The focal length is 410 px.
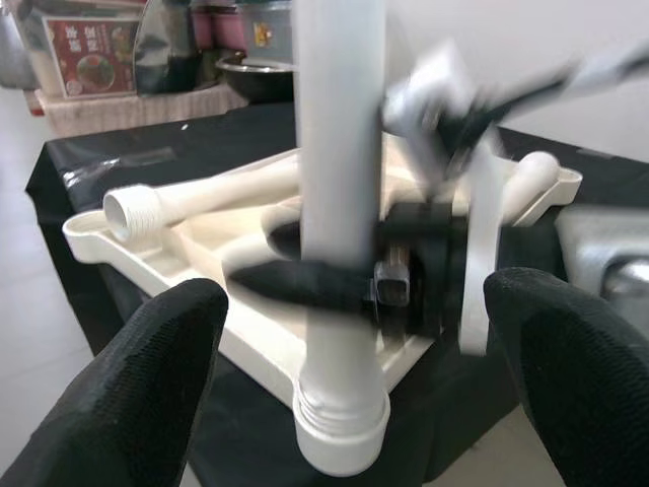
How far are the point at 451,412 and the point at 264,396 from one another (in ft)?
0.444

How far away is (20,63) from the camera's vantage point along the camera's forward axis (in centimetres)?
110.2

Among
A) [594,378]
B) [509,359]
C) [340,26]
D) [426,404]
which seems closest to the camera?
[594,378]

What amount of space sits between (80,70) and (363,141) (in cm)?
117.7

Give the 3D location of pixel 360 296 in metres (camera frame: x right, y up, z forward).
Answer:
(0.012, -0.023, 0.177)

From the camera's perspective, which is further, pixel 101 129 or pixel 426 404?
pixel 101 129

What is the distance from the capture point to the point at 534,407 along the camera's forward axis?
80 mm

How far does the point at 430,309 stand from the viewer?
18.3cm

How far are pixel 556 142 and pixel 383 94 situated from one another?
77.3 cm

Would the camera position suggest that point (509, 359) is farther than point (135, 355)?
Yes

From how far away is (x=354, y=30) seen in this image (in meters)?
0.151

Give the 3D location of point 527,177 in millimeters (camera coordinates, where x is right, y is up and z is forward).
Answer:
(221, 75, 471)

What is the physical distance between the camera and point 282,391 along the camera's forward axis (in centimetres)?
27.4

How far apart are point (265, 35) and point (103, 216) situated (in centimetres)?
77.6

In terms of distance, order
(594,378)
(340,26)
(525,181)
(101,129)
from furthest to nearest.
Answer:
1. (101,129)
2. (525,181)
3. (340,26)
4. (594,378)

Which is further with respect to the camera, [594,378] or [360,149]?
[360,149]

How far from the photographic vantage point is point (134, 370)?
0.211 ft

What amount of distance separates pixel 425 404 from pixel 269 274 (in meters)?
0.160

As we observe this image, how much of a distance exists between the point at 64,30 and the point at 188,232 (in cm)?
93.0

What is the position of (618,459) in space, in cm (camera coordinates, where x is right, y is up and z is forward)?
(4.2, -3.2, 6.1)

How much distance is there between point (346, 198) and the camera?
173mm

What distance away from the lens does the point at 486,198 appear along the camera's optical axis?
6.55 inches

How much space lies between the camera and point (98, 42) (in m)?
1.044
